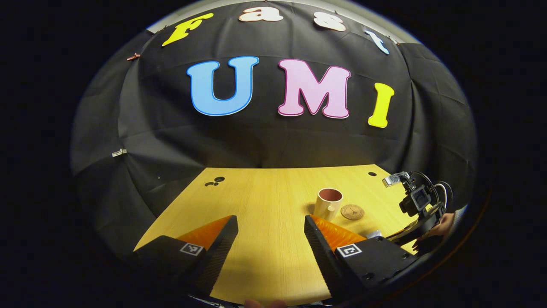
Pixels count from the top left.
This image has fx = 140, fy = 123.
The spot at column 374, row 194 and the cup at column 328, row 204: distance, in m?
0.320 meters
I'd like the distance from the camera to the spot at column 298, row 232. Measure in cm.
33.4 centimeters
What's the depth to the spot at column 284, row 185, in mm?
578 millimeters
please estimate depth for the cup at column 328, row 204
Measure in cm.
33.9 centimeters
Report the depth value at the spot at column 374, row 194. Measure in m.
0.460 meters
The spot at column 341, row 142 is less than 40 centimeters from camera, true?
nope
